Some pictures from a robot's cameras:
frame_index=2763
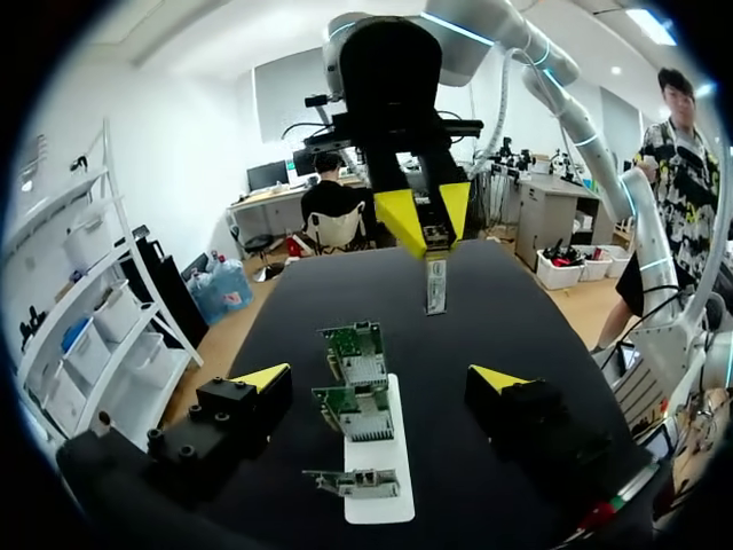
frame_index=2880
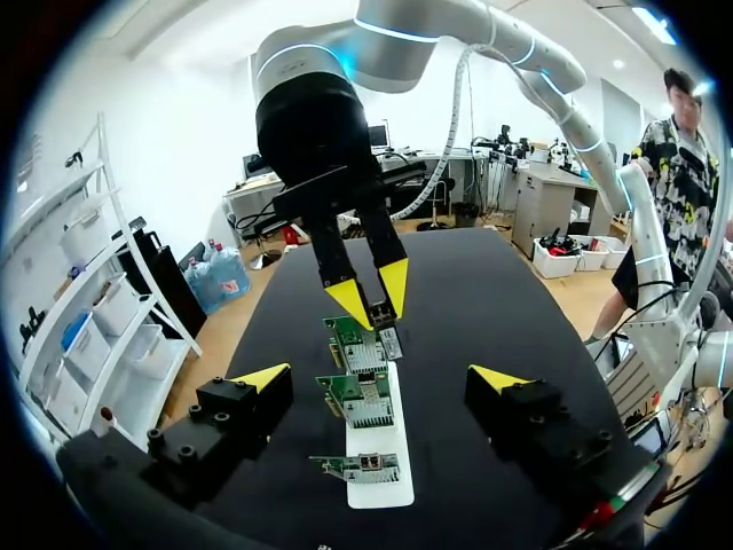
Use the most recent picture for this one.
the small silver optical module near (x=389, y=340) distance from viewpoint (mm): 171
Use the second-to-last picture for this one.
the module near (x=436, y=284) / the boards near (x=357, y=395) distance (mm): 114
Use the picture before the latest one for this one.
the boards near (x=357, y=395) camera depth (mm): 182
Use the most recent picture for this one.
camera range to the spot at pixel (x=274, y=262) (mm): 2288
